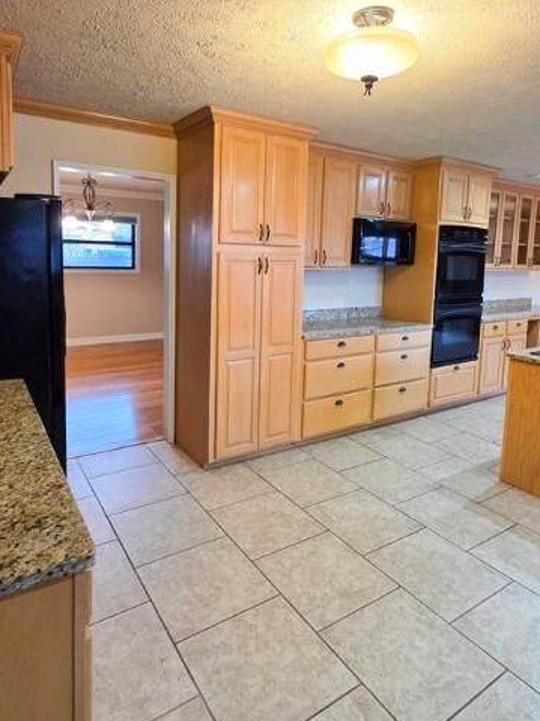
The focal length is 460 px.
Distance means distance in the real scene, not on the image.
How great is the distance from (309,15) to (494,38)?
773 millimetres

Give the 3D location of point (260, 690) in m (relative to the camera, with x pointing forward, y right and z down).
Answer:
(1.78, -0.03, 1.10)

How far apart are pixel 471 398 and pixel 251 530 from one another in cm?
307

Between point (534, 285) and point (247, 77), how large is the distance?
17.4 feet

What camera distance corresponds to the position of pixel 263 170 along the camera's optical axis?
118 inches

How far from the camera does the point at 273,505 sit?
292 cm

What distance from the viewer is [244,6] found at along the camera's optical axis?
1.50m

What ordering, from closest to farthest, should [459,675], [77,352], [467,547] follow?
[459,675] < [467,547] < [77,352]

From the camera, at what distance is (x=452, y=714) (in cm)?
170

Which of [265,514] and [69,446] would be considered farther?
[69,446]

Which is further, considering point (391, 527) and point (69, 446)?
point (69, 446)

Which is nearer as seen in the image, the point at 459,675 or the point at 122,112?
the point at 459,675

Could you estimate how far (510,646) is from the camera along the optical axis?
1967 millimetres

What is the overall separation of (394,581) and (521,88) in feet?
8.29

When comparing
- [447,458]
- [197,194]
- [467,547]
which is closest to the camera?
[467,547]

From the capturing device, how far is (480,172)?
4.16m

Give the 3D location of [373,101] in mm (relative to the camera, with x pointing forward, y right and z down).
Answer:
(2486, 602, -1505)

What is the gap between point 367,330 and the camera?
150 inches

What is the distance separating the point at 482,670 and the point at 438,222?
328cm

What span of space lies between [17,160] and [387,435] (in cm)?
338

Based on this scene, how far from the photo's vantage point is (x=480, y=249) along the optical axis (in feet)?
14.4

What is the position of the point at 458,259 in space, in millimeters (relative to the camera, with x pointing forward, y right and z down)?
(4231, 1761, -973)

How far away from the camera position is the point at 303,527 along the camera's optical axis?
2705 mm
